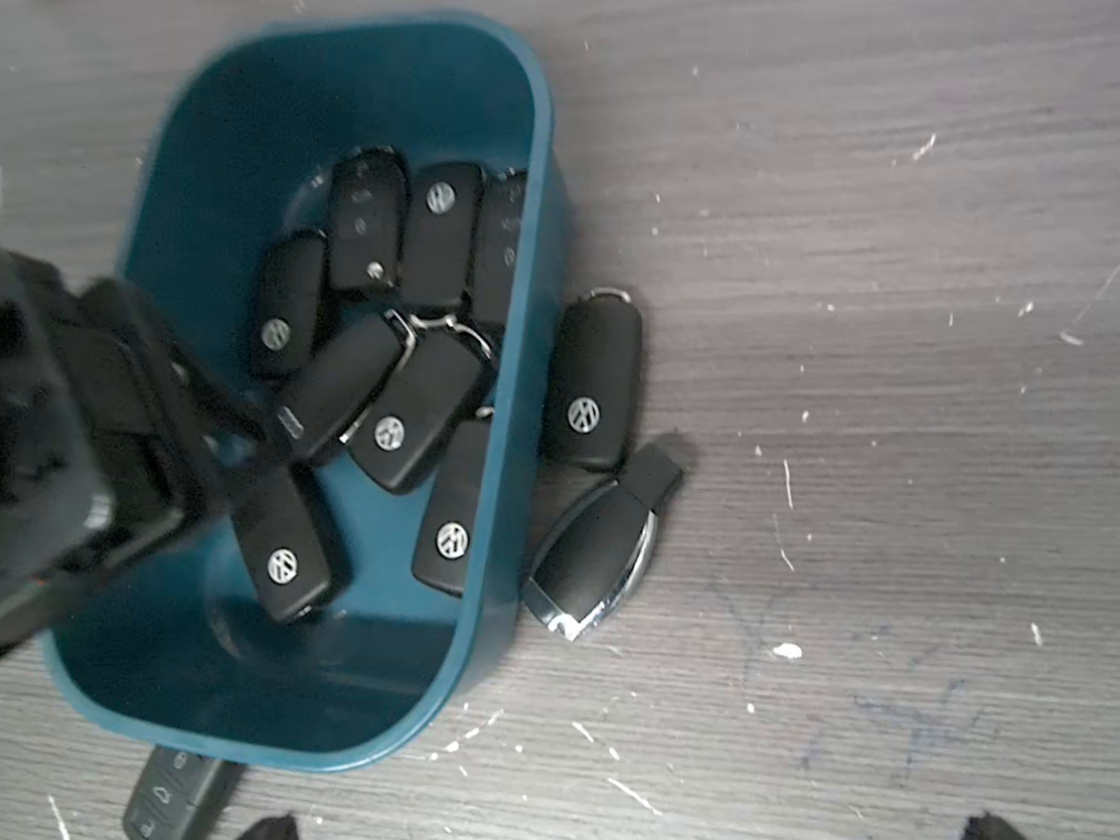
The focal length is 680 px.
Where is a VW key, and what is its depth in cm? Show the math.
Pixel: (593, 380)
Endpoints: (584, 469), (609, 289)
Apparent size = √((609 - 584)² + (469 - 289)²) = 182 px
Physical size ≈ 6.8 cm
Depth = focal length · physical size / apparent size = 680 · 6.8 / 182 = 25.4 cm
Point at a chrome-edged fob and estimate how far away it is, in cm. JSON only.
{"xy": [603, 550], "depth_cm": 24.8}
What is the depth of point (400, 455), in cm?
26.8
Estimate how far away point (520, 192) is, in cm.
27.8
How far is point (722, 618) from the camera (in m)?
0.248
